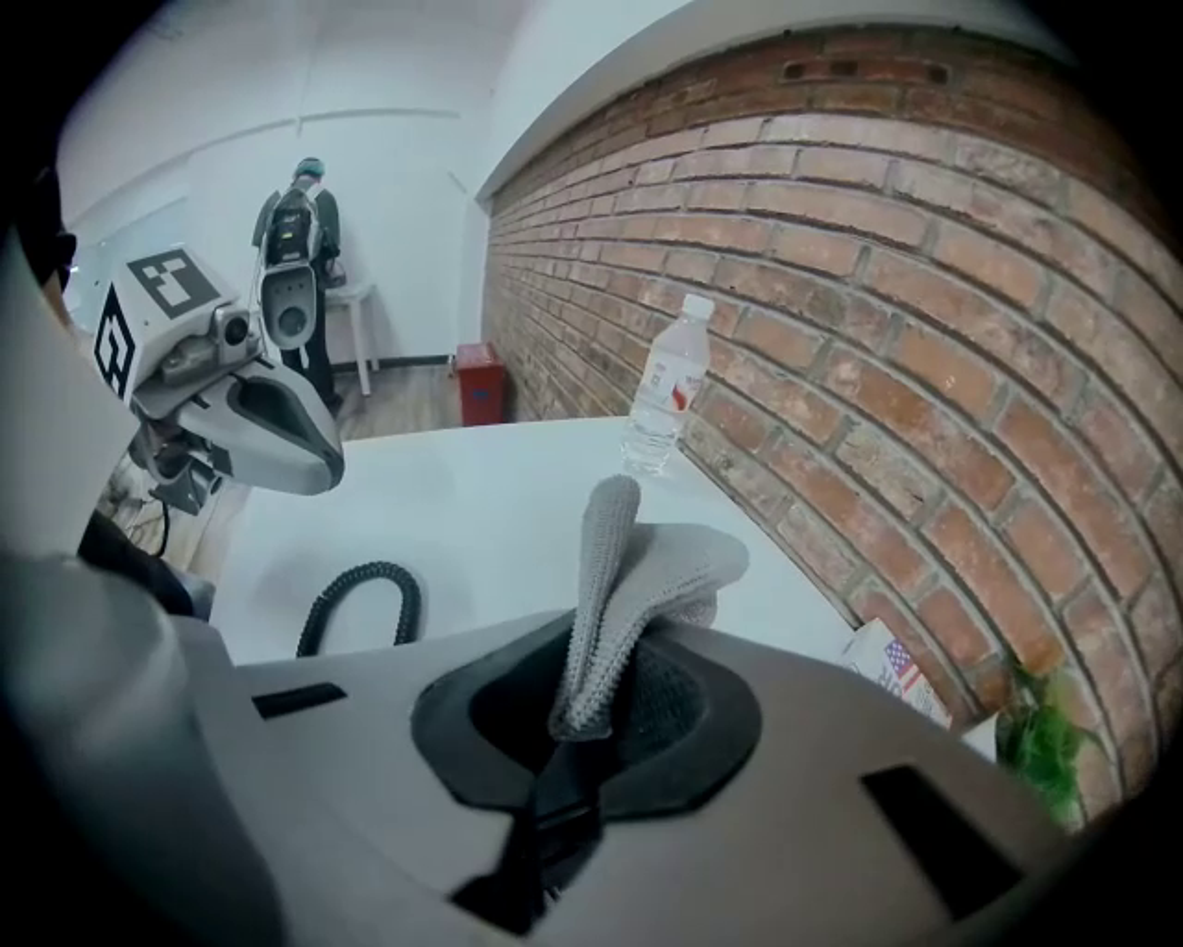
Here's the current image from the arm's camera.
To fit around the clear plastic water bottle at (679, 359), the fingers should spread 2.4 inches.
